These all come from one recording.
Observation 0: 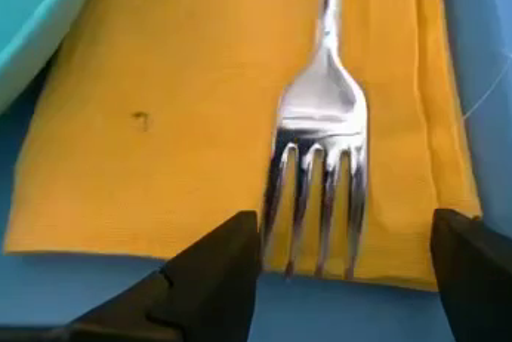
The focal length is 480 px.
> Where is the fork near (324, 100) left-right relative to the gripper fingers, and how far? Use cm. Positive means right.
-0.3
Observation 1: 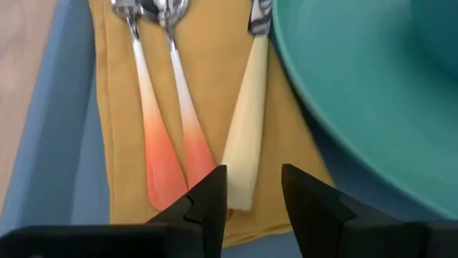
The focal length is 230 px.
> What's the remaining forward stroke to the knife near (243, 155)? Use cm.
1.7
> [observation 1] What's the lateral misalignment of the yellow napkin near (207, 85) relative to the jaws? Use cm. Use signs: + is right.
-2.5
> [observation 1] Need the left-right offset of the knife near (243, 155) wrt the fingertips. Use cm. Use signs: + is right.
-0.3
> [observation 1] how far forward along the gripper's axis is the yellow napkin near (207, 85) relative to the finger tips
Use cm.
5.3
